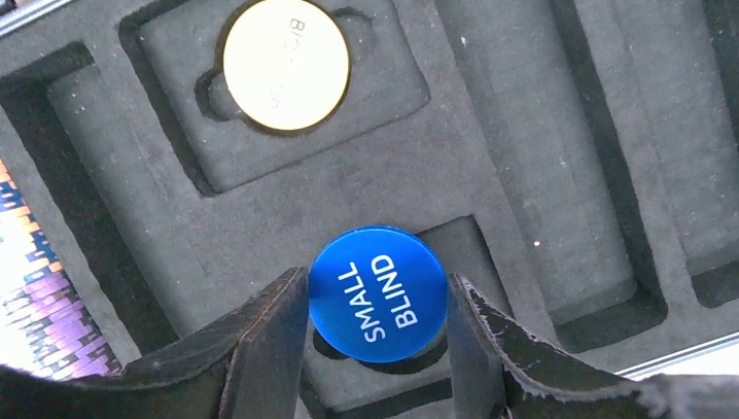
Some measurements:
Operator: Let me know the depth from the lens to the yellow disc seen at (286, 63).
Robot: About 170 millimeters from the camera.
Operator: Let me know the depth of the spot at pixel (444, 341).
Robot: About 185 millimeters from the camera.
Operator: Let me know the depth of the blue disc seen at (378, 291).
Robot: About 139 millimeters from the camera.
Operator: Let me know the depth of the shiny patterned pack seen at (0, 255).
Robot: About 168 millimeters from the camera.
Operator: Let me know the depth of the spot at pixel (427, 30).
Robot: About 144 millimeters from the camera.
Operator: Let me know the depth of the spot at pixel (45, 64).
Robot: About 169 millimeters from the camera.
